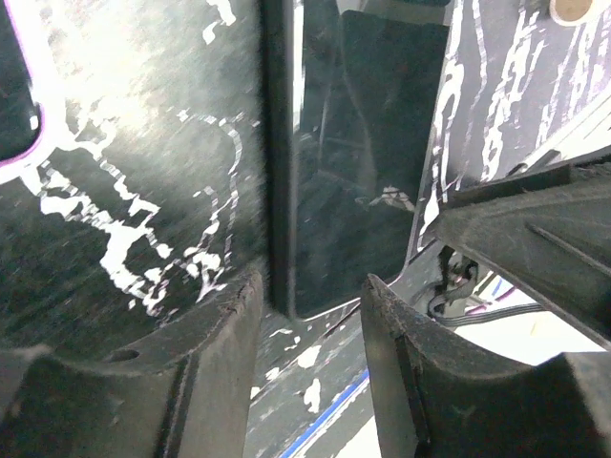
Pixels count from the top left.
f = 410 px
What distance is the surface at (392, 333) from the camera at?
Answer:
That's 0.092 m.
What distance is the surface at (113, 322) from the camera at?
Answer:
That's 0.130 m.
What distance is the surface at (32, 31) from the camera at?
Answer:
That's 0.082 m.
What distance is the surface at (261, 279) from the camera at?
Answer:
That's 0.157 m.
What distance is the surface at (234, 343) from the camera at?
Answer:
That's 0.105 m.
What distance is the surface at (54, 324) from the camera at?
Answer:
That's 0.118 m.
